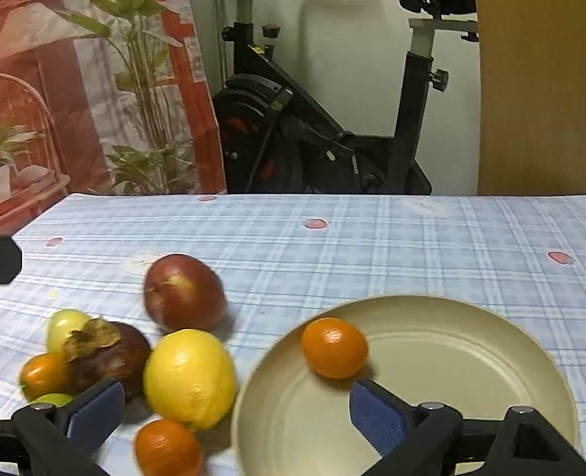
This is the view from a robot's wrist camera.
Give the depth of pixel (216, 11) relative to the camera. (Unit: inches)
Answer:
Roughly 53.9 in.
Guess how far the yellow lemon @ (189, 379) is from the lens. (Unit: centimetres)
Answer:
20.3 cm or so.
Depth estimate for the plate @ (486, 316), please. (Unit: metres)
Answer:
0.248 m from the camera.
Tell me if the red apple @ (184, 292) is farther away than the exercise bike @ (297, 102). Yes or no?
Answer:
no
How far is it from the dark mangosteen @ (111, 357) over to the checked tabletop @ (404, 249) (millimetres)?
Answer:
I'd say 269 mm.
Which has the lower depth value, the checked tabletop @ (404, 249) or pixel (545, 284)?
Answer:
The closer one is pixel (545, 284).
